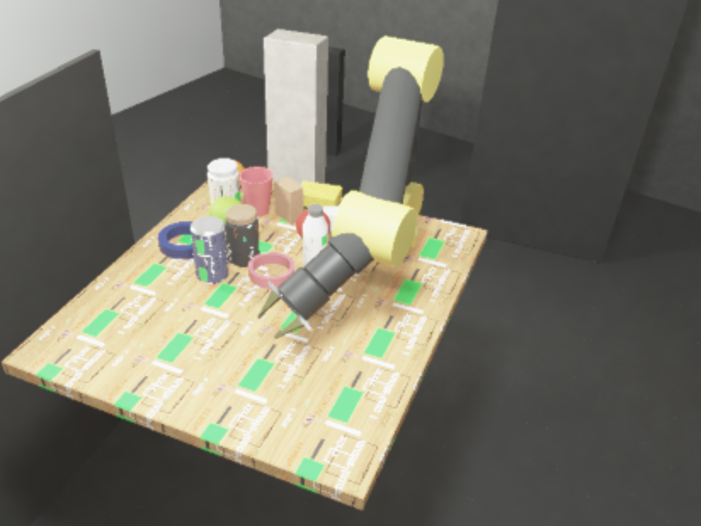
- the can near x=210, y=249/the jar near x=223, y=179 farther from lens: The jar.
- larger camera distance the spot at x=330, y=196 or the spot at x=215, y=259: The spot at x=330, y=196.
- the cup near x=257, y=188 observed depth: 152 cm.
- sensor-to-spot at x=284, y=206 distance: 154 cm.
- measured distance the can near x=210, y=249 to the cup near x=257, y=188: 26 cm.
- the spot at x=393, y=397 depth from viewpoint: 114 cm.
